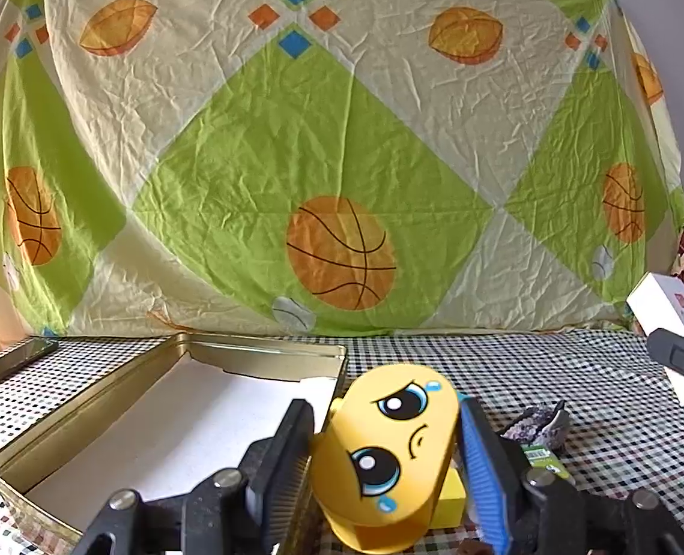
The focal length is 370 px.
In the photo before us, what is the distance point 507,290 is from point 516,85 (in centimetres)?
35.0

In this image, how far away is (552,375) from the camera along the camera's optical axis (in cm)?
40.5

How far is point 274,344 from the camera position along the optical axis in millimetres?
387

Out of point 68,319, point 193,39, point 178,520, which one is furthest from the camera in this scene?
point 68,319

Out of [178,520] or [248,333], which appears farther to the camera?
[248,333]

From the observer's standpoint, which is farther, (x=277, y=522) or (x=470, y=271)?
(x=470, y=271)

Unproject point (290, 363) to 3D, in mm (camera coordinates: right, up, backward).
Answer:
(-56, -90, -381)

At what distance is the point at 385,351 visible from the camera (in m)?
0.49

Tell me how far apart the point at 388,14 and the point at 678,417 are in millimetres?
673

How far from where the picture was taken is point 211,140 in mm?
457

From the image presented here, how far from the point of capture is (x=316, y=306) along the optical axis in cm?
52.2

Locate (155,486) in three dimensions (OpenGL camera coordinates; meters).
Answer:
(-0.131, -0.135, -0.195)

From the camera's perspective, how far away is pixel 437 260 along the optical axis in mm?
524

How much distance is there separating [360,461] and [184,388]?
0.974 feet

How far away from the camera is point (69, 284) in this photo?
460mm

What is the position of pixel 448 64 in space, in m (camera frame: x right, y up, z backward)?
(0.153, 0.335, -0.484)

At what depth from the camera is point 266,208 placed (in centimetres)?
48.4

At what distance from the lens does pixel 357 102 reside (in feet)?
1.56

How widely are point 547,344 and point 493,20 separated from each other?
1.849ft

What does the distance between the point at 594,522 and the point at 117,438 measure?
0.32 metres

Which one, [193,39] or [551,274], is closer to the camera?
[193,39]

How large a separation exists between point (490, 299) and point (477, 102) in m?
0.32

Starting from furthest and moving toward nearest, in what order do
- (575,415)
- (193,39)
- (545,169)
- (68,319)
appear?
(545,169) → (68,319) → (193,39) → (575,415)
